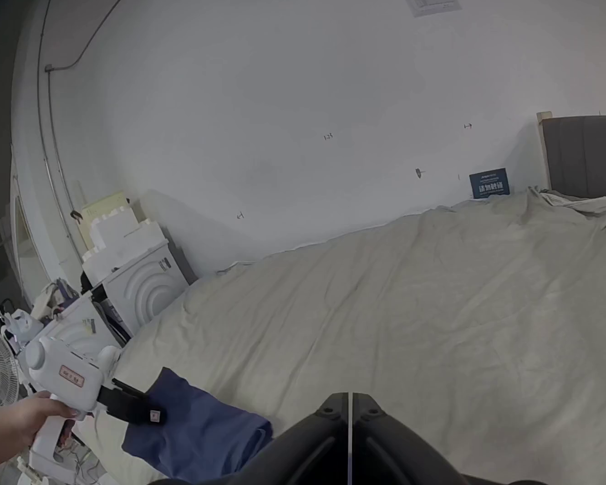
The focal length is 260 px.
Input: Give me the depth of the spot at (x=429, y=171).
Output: 102.6 centimeters
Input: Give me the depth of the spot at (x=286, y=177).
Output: 129.2 centimeters
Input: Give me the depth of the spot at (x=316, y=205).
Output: 128.6 centimeters
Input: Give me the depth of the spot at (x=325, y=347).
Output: 47.3 centimeters
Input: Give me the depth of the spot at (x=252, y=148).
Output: 130.4 centimeters
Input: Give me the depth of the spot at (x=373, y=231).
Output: 103.8 centimeters
